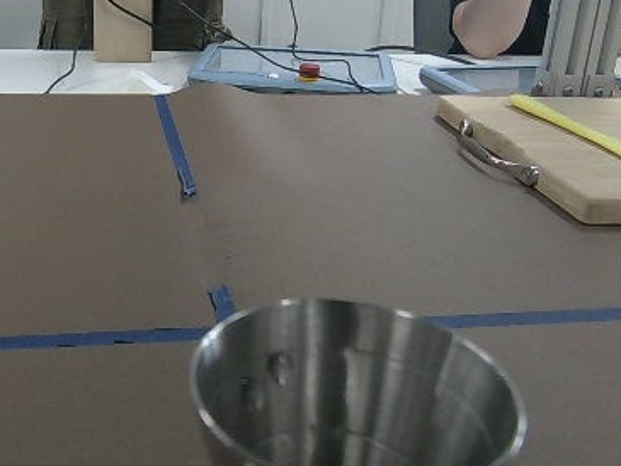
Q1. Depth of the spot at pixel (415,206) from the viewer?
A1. I'd estimate 50.2 cm.

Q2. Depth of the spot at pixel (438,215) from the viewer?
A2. I'd estimate 49.4 cm.

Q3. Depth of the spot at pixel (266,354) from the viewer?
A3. I'd estimate 13.9 cm.

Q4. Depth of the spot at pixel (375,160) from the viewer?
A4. I'd estimate 58.0 cm.

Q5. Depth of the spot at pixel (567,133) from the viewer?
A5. I'd estimate 61.5 cm.

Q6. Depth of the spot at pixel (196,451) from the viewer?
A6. I'd estimate 27.6 cm.

